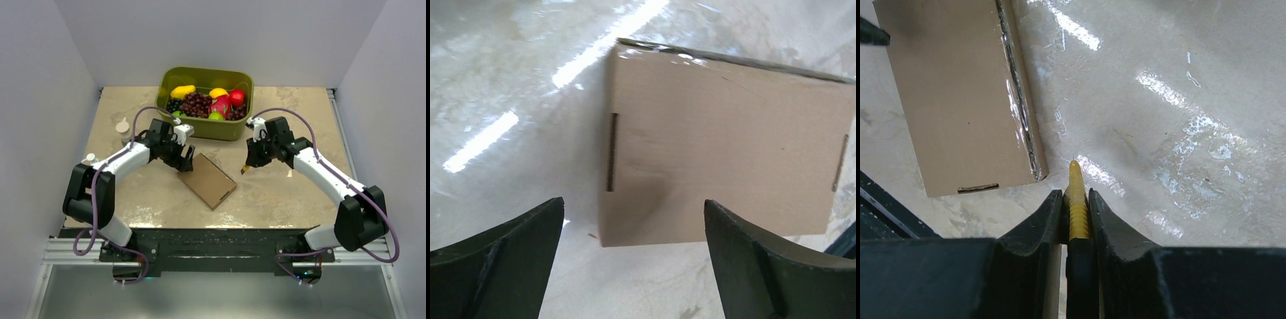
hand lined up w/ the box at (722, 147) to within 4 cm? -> Nope.
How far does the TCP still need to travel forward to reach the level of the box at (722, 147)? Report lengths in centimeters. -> 4.8 cm.
